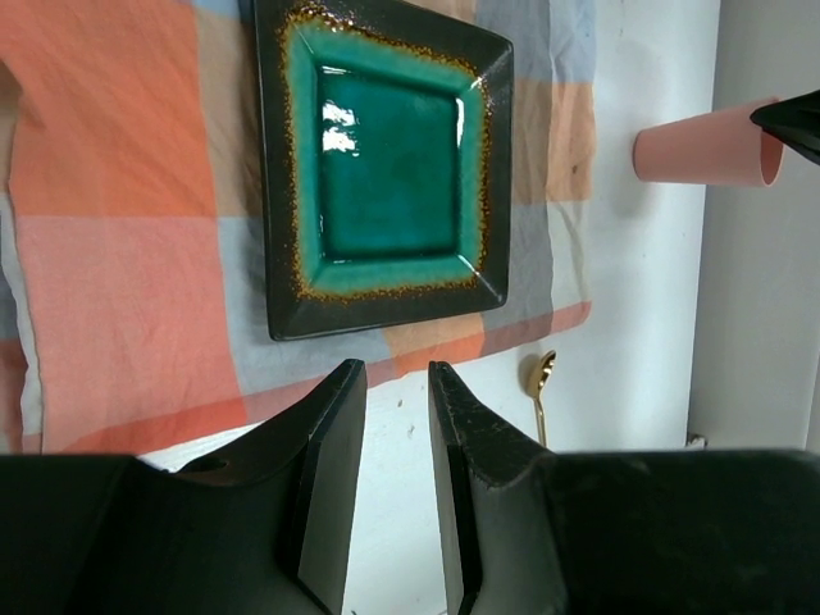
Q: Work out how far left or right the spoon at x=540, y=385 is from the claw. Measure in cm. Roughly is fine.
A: Right: 13 cm.
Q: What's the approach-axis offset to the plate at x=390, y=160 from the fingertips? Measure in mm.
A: 212 mm.
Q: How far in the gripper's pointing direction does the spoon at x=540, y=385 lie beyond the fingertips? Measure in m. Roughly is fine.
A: 0.17 m.
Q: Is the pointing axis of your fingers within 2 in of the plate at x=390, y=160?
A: No.
